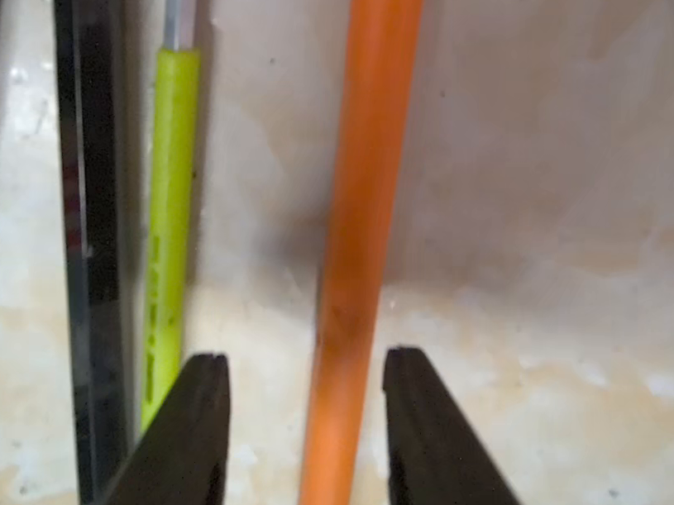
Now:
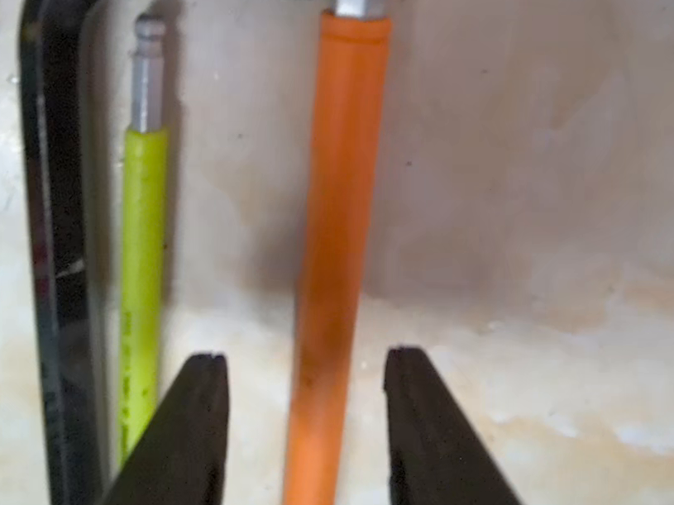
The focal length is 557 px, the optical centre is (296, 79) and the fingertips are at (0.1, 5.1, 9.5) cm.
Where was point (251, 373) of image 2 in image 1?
[275, 312]
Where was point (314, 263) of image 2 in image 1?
[345, 196]
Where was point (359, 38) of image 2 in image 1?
out of view
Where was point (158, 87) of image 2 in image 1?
[191, 7]
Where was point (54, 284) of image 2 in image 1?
[85, 207]
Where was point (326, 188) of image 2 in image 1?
[358, 116]
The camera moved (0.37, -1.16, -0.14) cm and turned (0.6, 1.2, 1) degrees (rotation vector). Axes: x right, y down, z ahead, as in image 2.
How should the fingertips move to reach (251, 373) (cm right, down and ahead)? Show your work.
Match in image 1: (275, 312)
Lens distortion: small
Corrected for the turn = (275, 312) rotated by (-0.6, -1.2, -1) degrees = (267, 320)
Disparity in y = 320 - 373 = -53 px
Pixels from centre = 320 - 79 = 241 px
Depth = (focal length * move down - pixels from centre * move ahead) / disparity = (557 * (-1.16) - 241 * (-0.14)) / (-53) = (-646.12 - (-33.74)) / (-53) = -612.38 / (-53) = 11.6 cm
Right of the camera: about -0.9 cm
Down from the camera: about 5.7 cm
Offset = (right, down, depth) - fingertips = (-0.9, 5.7, 11.6) - (0.1, 5.1, 9.5) = (-1.0, 0.6, 2.1) cm
Between the fingers? maybe
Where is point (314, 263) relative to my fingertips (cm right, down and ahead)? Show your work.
Match in image 1: (345, 196)
Lens distortion: small, but non-square pixels can throw off triangulation
Depth by eye: about 10.1 cm
Right of the camera: about 0.3 cm
Down from the camera: about 3.1 cm
Offset = (right, down, depth) - fingertips = (0.3, 3.1, 10.1) - (0.1, 5.1, 9.5) = (0.2, -2.0, 0.6) cm
Between the fingers? maybe
